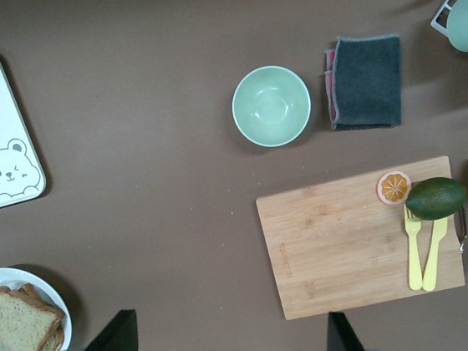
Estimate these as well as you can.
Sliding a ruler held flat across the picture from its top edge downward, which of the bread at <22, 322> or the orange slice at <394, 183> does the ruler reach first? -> the orange slice
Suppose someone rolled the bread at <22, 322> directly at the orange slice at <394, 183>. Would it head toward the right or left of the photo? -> right
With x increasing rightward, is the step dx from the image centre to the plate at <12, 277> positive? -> no
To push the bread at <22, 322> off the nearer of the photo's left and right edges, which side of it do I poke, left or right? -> right
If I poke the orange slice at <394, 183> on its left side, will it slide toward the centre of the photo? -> no
